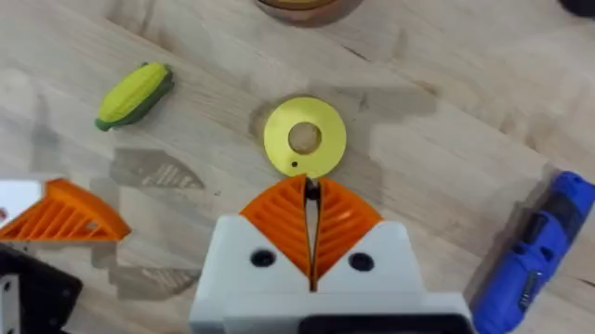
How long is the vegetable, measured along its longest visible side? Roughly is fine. 0.10 m
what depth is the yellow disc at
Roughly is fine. 0.37 m
